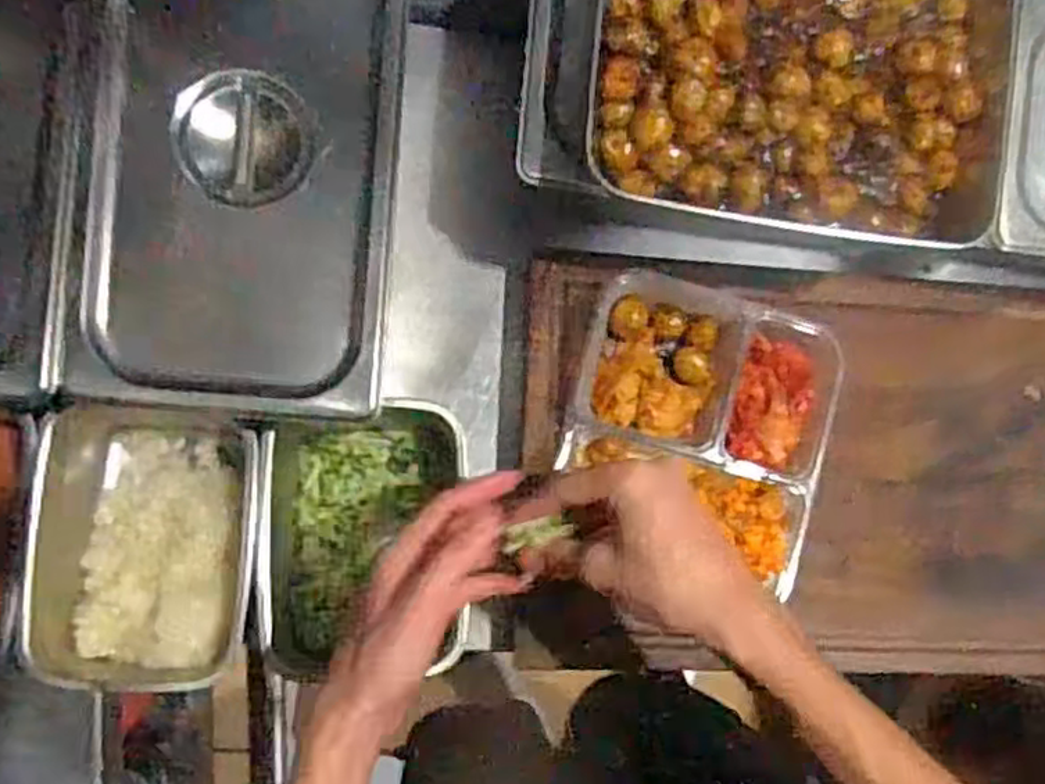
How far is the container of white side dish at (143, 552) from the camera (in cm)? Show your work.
Endpoints: (136, 409), (136, 693)
True size ≈ 19.2 cm
Size in pixels = 693 - 409 = 284 px
Focal length ≈ 900 px
Distance from the camera = focal length · true size / size in pixels = 900 · 19.2 / 284 = 60.8 cm
